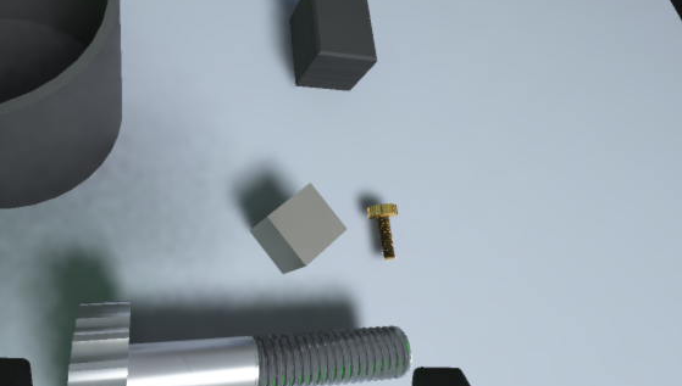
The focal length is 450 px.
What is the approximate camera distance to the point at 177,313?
0.181 meters

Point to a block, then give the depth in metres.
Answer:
(298, 230), 0.181 metres

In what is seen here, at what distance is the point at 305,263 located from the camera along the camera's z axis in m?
0.179

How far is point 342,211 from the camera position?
226 millimetres

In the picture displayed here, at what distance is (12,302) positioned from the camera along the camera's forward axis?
156mm

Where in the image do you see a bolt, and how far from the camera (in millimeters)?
(205, 369), 150 millimeters

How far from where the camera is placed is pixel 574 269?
0.916ft

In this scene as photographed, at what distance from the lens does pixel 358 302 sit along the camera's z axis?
0.216 metres

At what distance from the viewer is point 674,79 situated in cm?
38.1

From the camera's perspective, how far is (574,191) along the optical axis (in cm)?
29.8
